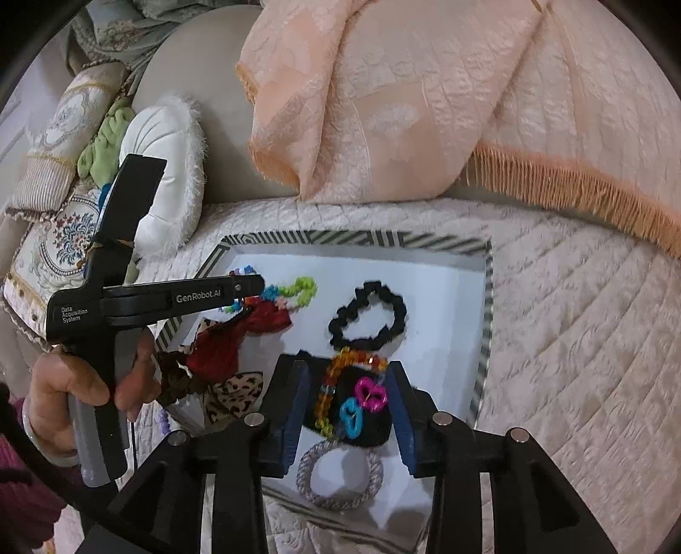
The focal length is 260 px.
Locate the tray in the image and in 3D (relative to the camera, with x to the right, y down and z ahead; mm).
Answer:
[487, 272], at (112, -23, 181)

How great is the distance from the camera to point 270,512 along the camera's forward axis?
0.151 metres

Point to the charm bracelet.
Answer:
(341,375)

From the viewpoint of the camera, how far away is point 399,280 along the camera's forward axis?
0.775 feet

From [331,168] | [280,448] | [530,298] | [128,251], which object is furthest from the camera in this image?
[331,168]

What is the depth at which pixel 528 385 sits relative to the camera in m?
0.147

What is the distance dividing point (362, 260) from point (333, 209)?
130 millimetres

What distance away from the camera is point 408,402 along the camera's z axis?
8.9 centimetres

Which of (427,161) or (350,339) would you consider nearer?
(350,339)

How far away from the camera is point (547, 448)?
0.116 m

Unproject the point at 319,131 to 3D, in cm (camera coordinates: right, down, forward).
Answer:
(-2.9, -21.2, 27.6)

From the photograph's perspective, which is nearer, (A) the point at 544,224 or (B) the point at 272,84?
(A) the point at 544,224

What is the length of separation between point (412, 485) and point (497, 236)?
237 mm

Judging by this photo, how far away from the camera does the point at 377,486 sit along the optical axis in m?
0.140

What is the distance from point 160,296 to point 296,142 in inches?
11.41

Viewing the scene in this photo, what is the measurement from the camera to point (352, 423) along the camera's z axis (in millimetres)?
144

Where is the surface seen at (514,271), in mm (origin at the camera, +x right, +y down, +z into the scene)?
(155, -28, 201)

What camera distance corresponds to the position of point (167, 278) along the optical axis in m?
0.428

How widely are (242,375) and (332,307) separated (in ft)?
0.336
